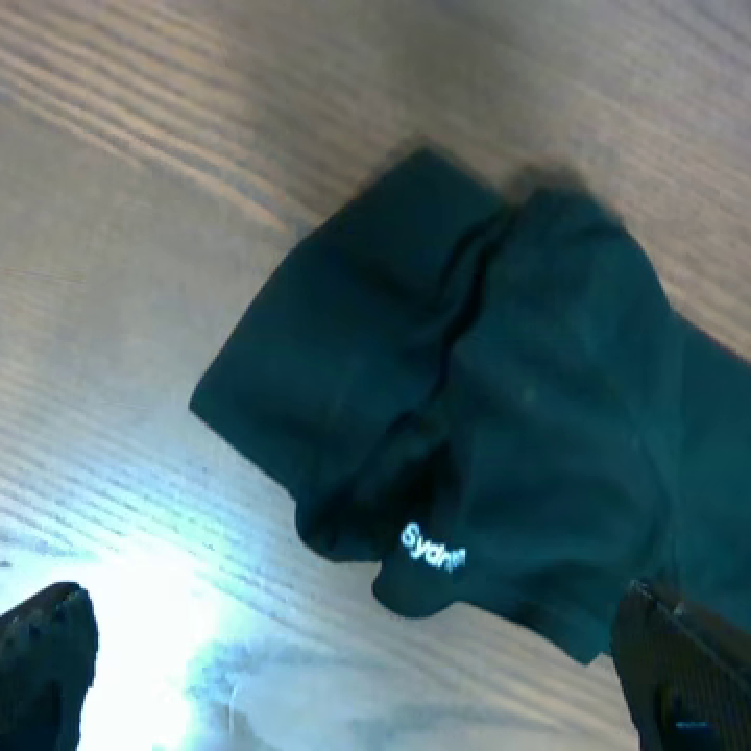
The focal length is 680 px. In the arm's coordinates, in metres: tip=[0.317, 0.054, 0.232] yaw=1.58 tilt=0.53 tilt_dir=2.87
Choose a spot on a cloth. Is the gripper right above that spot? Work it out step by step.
Cloth: pixel (522, 441)
Where the gripper would land: (275, 468)
Error right in the picture ≈ 0.119 m
Error up in the picture ≈ 0.014 m
Picture right, in the arm's axes = (cos(yaw), sin(yaw)) = (cos(1.58), sin(1.58)) = (-0.009, 1.000)
Picture up, in the arm's axes = (-sin(yaw), cos(yaw)) = (-1.000, -0.009)
Move = error right × picture right + error up × picture up = 0.119 × (-0.009, 1.000) + 0.014 × (-1.000, -0.009) = (-0.015, 0.119) m
Goal = tip + move = (0.317, 0.054) + (-0.015, 0.119) = (0.302, 0.173) m
Length of the move = √((-0.015)² + 0.119²) = 0.120 m
Lined up (within 0.02 m)? 0.120 ≥ 0.02, so no
